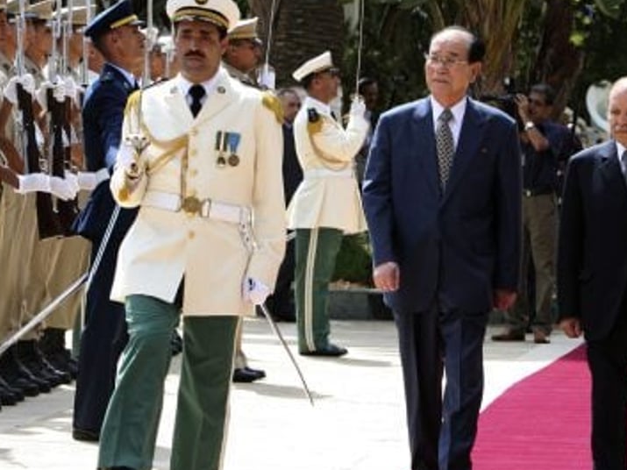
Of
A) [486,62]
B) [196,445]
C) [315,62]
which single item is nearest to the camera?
[196,445]

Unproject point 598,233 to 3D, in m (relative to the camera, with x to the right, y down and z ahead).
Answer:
(1.12, -0.01, 10.88)

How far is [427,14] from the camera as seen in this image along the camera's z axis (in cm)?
3628

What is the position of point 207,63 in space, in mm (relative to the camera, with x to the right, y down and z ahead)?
(-388, -626, 10105)

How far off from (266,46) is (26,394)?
10.1m

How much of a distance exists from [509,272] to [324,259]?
7.73 m

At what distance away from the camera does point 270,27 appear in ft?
70.4

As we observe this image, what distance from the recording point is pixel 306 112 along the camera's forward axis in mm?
18158

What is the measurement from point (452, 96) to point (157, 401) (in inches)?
76.8

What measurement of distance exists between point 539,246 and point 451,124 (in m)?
9.07

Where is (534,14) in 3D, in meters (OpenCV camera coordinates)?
(3.02, -3.02, 37.90)

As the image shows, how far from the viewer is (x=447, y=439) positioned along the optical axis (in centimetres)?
1098

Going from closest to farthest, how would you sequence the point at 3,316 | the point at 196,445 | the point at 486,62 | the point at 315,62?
the point at 196,445
the point at 3,316
the point at 315,62
the point at 486,62

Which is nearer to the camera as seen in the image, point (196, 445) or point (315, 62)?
point (196, 445)

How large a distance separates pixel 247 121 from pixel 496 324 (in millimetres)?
12610

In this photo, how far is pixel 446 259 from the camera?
11.1m

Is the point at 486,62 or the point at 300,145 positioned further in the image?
the point at 486,62

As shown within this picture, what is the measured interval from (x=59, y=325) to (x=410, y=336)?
5124 mm

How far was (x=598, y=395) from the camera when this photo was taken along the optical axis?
1088cm

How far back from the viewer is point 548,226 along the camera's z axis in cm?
2029

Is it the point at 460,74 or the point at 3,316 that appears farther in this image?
the point at 3,316

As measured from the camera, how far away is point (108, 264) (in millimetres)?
12597

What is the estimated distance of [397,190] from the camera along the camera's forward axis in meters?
11.3
